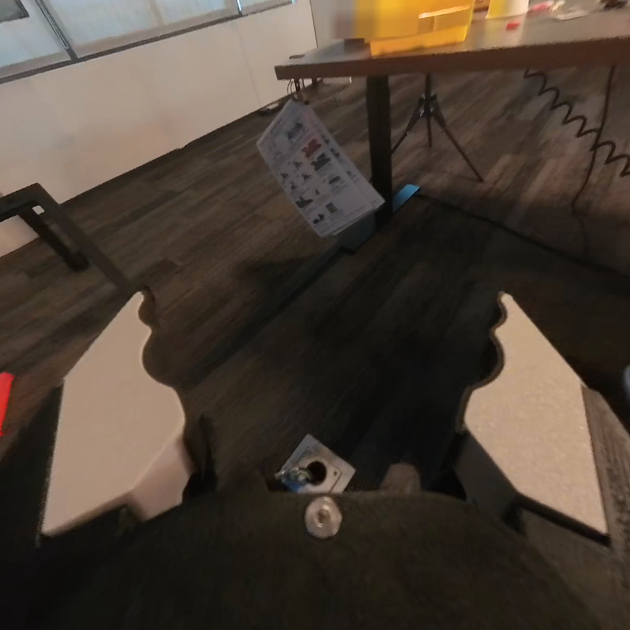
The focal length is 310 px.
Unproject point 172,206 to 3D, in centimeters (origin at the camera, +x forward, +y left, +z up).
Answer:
(203.4, 93.6, 71.3)

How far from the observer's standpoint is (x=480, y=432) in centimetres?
6.7

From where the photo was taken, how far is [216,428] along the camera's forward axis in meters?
0.894

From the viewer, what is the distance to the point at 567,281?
967mm

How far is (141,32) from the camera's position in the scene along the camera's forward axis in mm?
2360

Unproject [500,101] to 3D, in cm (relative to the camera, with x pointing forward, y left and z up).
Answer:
(214.2, -134.8, 154.9)

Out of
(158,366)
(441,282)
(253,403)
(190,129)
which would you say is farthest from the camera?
(190,129)

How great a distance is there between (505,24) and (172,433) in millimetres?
938

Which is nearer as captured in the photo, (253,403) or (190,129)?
(253,403)

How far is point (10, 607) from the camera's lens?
1.83 inches

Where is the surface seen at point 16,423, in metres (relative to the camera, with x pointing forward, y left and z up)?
(1.070, 0.998, -0.362)

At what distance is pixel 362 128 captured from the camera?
7.690ft

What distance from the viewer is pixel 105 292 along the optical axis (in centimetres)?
150.7

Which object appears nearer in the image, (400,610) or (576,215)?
(400,610)

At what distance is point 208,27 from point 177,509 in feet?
12.072

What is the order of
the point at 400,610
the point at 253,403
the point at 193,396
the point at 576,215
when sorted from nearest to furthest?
the point at 400,610
the point at 253,403
the point at 193,396
the point at 576,215

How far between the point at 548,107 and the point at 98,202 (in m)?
3.240

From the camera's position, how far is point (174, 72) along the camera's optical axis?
2.549 meters

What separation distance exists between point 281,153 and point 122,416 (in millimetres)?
1215

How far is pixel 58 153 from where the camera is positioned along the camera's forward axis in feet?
7.250

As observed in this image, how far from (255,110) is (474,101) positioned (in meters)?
2.121

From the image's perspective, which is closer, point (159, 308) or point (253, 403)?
point (253, 403)

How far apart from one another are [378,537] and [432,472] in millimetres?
778
